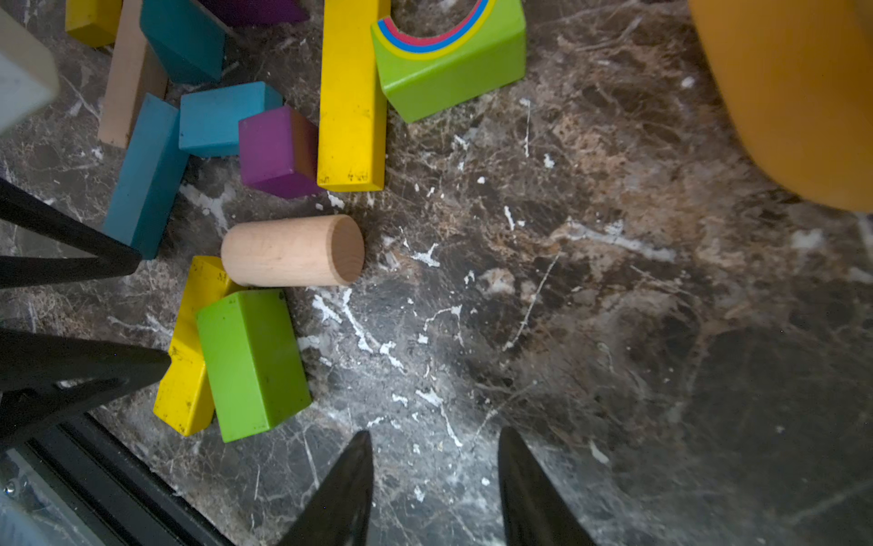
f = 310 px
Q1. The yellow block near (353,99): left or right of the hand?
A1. left

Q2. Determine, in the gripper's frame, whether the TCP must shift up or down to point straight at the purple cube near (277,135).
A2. up

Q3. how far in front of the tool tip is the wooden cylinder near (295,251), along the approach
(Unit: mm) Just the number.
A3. 59

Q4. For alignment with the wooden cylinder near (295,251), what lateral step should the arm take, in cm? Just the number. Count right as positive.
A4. -6.1

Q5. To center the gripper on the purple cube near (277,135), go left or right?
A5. left

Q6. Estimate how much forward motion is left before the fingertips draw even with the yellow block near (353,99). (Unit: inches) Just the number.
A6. 3.9

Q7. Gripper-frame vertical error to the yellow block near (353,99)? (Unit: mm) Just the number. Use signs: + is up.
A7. 91

